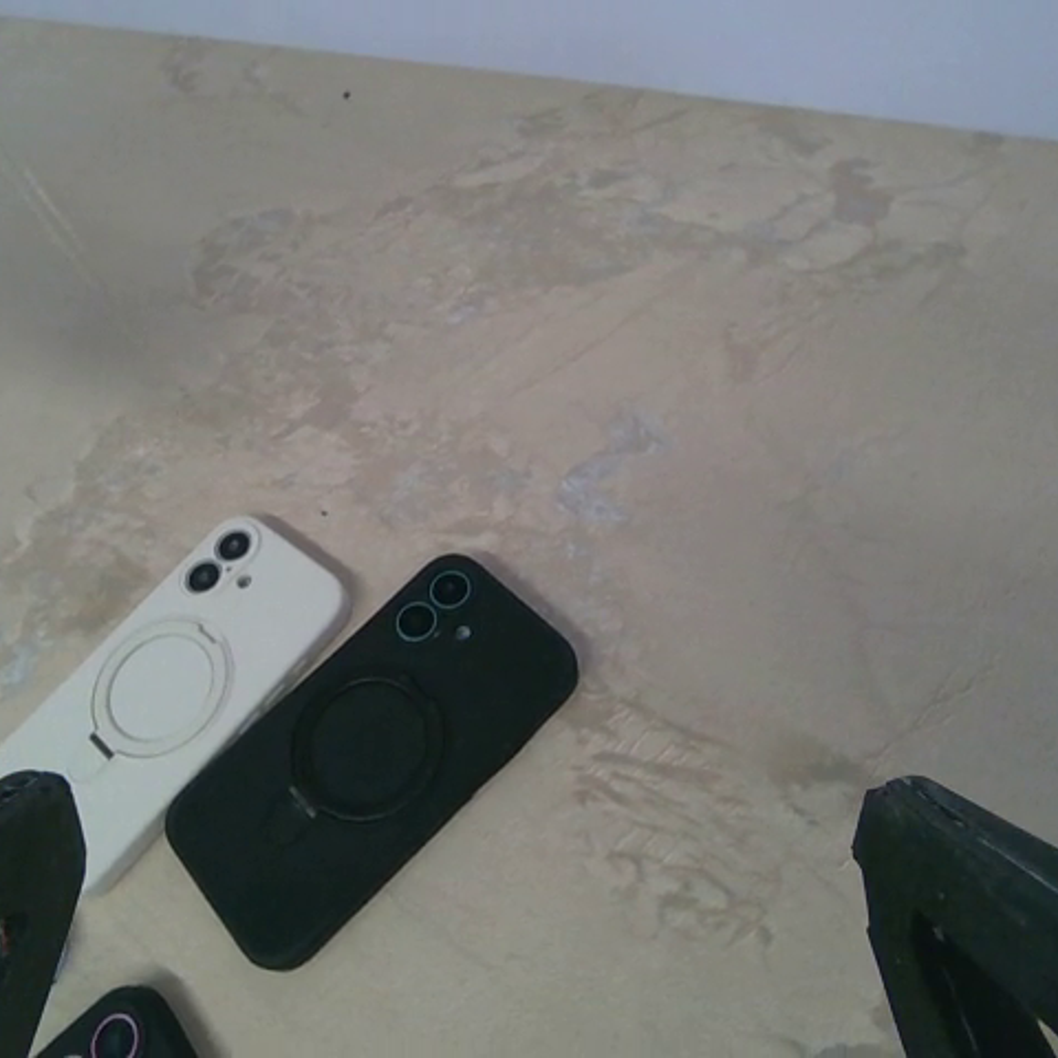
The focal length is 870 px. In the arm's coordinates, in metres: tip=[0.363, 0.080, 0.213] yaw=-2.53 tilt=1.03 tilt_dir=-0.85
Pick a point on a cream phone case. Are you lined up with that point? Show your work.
Cream phone case: at (247, 611)
Spot straight below the gripper: (584, 980)
Gap right in the image ≈ -0.125 m
Gap up in the image ≈ 0.130 m
Image right, in the arm's axes = (cos(yaw), sin(yaw)) = (cos(-2.53), sin(-2.53)) = (-0.819, -0.574)
Image up, in the arm's axes = (-sin(yaw), cos(yaw)) = (0.574, -0.819)
Move = gap right × image right + gap up × image up = -0.125 × (-0.819, -0.574) + 0.130 × (0.574, -0.819) = (0.177, -0.035) m
New position = tip + move = (0.363, 0.080) + (0.177, -0.035) = (0.540, 0.045) m
Distance to move = √(0.177² + (-0.035)²) = 0.180 m
Lined up (within 0.02 m)? 0.180 ≥ 0.02, so no
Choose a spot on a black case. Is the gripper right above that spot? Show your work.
Black case: at (296, 825)
Spot straight below the gripper: (584, 980)
Gap right in the image ≈ -0.095 m
Gap up in the image ≈ 0.047 m
Image right, in the arm's axes = (cos(yaw), sin(yaw)) = (cos(-2.53), sin(-2.53)) = (-0.819, -0.574)
Image up, in the arm's axes = (-sin(yaw), cos(yaw)) = (0.574, -0.819)
Move = gap right × image right + gap up × image up = -0.095 × (-0.819, -0.574) + 0.047 × (0.574, -0.819) = (0.105, 0.016) m
New position = tip + move = (0.363, 0.080) + (0.105, 0.016) = (0.468, 0.096) m
Distance to move = √(0.105² + 0.016²) = 0.106 m
Lined up (within 0.02 m)? 0.106 ≥ 0.02, so no
